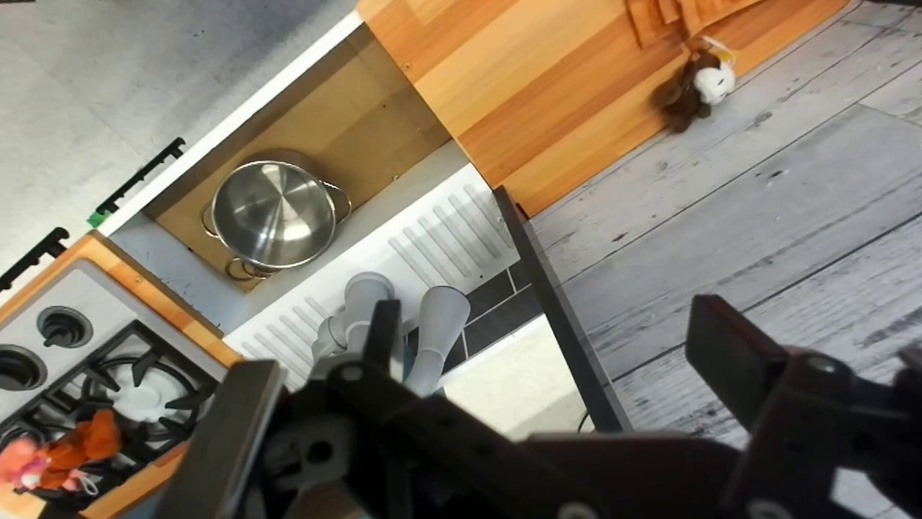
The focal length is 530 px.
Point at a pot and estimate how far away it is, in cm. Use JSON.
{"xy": [276, 218], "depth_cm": 55.9}
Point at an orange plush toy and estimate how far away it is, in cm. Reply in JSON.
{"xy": [37, 467], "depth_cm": 55.6}
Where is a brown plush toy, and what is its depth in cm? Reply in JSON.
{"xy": [683, 105], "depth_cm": 44.8}
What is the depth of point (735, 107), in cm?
44.2
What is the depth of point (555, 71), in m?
0.448
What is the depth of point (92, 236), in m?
0.496
